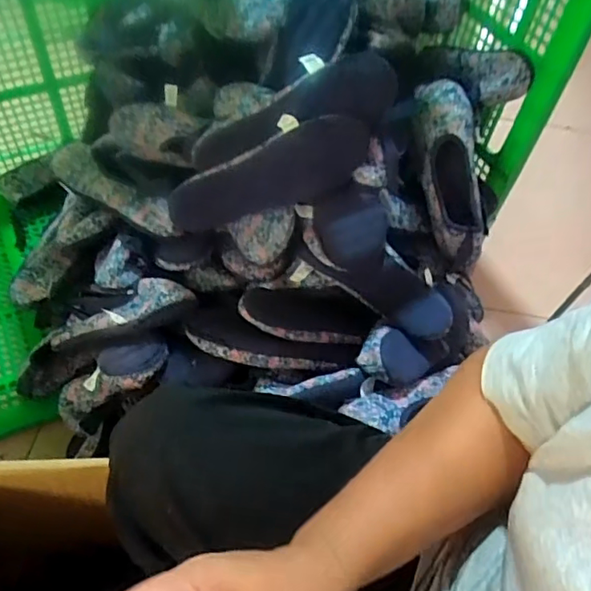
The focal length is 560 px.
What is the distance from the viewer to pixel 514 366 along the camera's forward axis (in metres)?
0.372

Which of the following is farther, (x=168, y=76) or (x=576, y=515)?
(x=168, y=76)

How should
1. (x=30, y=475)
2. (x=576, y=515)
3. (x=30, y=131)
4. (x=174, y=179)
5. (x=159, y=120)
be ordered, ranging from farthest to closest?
(x=30, y=131), (x=174, y=179), (x=159, y=120), (x=30, y=475), (x=576, y=515)

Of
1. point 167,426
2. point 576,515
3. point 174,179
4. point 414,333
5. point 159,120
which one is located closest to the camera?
point 576,515

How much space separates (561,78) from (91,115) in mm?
788

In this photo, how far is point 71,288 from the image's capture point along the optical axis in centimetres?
91.7

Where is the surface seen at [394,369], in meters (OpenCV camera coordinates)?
(0.118, 0.090, 0.680)

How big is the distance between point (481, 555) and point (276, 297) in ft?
1.426

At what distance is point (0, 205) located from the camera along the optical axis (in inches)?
44.08

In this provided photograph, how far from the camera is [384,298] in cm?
73.5

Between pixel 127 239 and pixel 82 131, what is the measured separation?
0.433 metres

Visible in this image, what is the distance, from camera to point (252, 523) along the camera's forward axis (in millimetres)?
421

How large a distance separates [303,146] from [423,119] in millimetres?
221

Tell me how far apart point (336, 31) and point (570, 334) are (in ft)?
2.301

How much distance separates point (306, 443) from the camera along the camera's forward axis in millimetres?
442

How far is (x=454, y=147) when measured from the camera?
83.1cm

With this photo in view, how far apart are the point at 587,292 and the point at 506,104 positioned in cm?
29.2

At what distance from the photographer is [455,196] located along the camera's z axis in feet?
2.922

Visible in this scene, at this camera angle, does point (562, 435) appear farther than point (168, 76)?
No

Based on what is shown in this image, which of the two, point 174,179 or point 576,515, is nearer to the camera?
point 576,515

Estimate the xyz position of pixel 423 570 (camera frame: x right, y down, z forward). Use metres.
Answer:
(0.097, 0.209, 0.420)

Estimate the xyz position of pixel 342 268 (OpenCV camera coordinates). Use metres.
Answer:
(0.060, -0.034, 0.732)

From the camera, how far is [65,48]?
1007 mm
